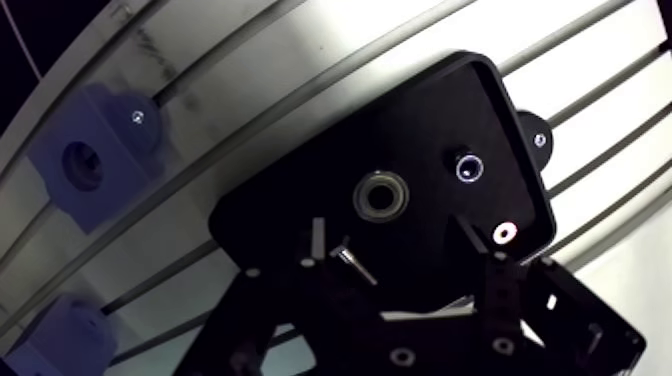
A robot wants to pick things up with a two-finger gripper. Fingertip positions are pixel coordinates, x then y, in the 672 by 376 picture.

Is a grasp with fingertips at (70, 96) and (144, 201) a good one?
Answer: Yes

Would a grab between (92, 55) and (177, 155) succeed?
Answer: No

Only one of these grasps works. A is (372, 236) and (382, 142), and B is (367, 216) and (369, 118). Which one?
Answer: A

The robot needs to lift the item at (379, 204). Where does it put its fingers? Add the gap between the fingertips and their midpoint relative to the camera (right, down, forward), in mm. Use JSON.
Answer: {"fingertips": [[337, 203], [422, 180]], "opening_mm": 55, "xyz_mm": [36, 0, 237]}

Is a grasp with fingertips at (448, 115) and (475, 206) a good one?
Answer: Yes

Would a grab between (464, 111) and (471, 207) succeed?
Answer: Yes

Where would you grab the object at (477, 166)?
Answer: [[441, 184], [486, 141]]

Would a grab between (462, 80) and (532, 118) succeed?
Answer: No

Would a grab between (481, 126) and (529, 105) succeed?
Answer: Yes

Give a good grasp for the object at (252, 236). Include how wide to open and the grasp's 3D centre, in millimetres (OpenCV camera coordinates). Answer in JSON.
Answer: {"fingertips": [[346, 70], [396, 152]], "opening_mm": 57, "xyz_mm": [29, -46, 217]}

